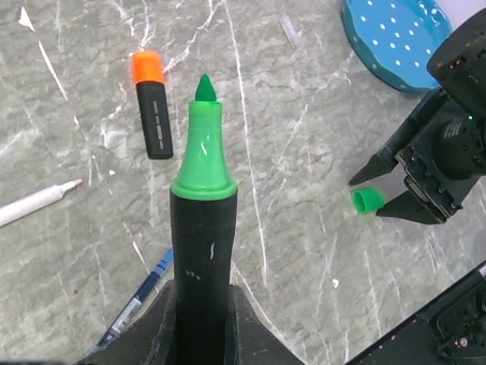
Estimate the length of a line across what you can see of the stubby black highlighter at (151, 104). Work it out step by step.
True size ~ 2.5 cm
Edges: (139, 106), (166, 103)
Apparent size = sqrt((166 - 139)**2 + (106 - 103)**2) = 27 px
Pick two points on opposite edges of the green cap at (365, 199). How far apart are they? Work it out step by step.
True size ~ 3.3 cm
Edges: (354, 203), (382, 195)
Apparent size = sqrt((382 - 354)**2 + (203 - 195)**2) = 29 px
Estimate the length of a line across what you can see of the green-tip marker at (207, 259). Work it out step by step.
True size ~ 1.4 cm
Edges: (175, 259), (230, 259)
Apparent size = 230 - 175 = 55 px
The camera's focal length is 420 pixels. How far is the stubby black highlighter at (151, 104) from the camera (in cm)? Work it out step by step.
Distance from the camera = focal length * true size / apparent size = 420 * 2.5 / 27 = 38.9 cm
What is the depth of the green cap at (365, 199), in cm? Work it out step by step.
Distance from the camera = focal length * true size / apparent size = 420 * 3.3 / 29 = 47.8 cm
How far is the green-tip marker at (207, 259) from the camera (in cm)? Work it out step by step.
Distance from the camera = focal length * true size / apparent size = 420 * 1.4 / 55 = 10.7 cm
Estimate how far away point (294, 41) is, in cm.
50.4
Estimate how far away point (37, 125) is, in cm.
35.5
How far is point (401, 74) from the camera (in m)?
0.553
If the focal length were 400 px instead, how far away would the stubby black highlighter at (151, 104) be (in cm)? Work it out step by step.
Distance from the camera = focal length * true size / apparent size = 400 * 2.5 / 27 = 37.0 cm
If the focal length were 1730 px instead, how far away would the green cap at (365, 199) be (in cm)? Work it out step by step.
Distance from the camera = focal length * true size / apparent size = 1730 * 3.3 / 29 = 196.9 cm
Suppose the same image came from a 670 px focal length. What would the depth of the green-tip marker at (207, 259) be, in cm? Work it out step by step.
Distance from the camera = focal length * true size / apparent size = 670 * 1.4 / 55 = 17.1 cm
